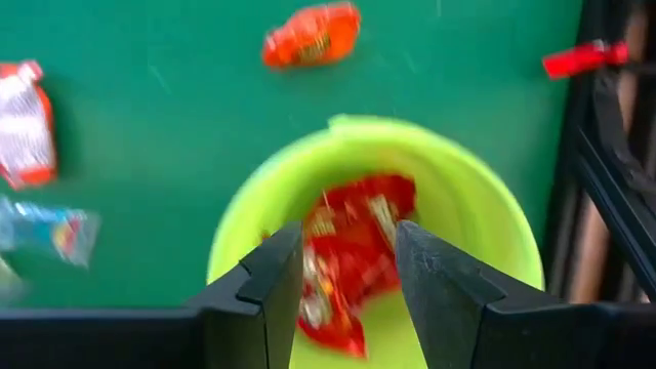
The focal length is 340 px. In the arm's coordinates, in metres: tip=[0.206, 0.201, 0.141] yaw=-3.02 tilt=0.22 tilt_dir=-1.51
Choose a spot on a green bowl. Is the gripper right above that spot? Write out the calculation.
Green bowl: at (467, 206)
Spot straight below the gripper: (339, 184)
Error right in the image ≈ 0.064 m
Error up in the image ≈ -0.003 m
Image right, in the arm's axes = (cos(yaw), sin(yaw)) = (cos(-3.02), sin(-3.02)) = (-0.993, -0.121)
Image up, in the arm's axes = (-sin(yaw), cos(yaw)) = (0.121, -0.993)
Move = error right × image right + error up × image up = 0.064 × (-0.993, -0.121) + (-0.003) × (0.121, -0.993) = (-0.064, -0.005) m
Goal = tip + move = (0.206, 0.201) + (-0.064, -0.005) = (0.142, 0.196) m
Length of the move = √((-0.064)² + (-0.005)²) = 0.064 m
Lined up (within 0.02 m)? 0.064 ≥ 0.02, so no
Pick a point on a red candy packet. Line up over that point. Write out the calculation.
Red candy packet: at (354, 216)
Spot straight below the gripper: (339, 184)
Error right in the image ≈ 0.010 m
Error up in the image ≈ -0.021 m
Image right, in the arm's axes = (cos(yaw), sin(yaw)) = (cos(-3.02), sin(-3.02)) = (-0.993, -0.121)
Image up, in the arm's axes = (-sin(yaw), cos(yaw)) = (0.121, -0.993)
Move = error right × image right + error up × image up = 0.010 × (-0.993, -0.121) + (-0.021) × (0.121, -0.993) = (-0.012, 0.020) m
Goal = tip + move = (0.206, 0.201) + (-0.012, 0.020) = (0.194, 0.221) m
Length of the move = √((-0.012)² + 0.020²) = 0.023 m
Lined up already (within 0.02 m)? 0.023 ≥ 0.02, so no
